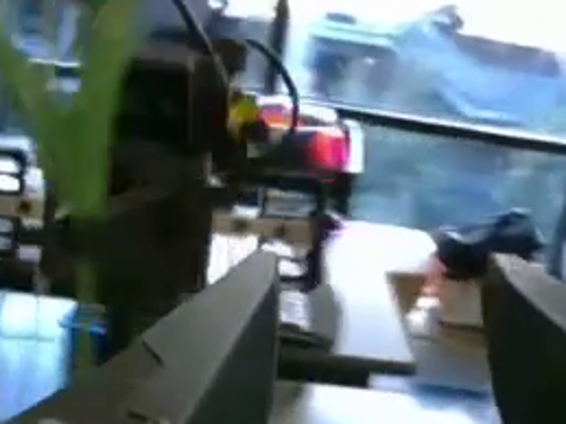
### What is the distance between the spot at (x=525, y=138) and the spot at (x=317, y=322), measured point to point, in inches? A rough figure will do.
About 101 in, straight-line.

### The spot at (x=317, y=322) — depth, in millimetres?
Approximately 1044 mm.

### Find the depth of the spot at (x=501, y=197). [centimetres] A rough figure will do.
Maybe 338 cm.

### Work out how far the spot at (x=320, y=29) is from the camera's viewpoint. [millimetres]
It's 3048 mm away.

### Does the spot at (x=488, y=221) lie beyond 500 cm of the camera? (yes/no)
No.

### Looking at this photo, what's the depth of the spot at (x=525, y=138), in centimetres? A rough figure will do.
Roughly 330 cm from the viewpoint.

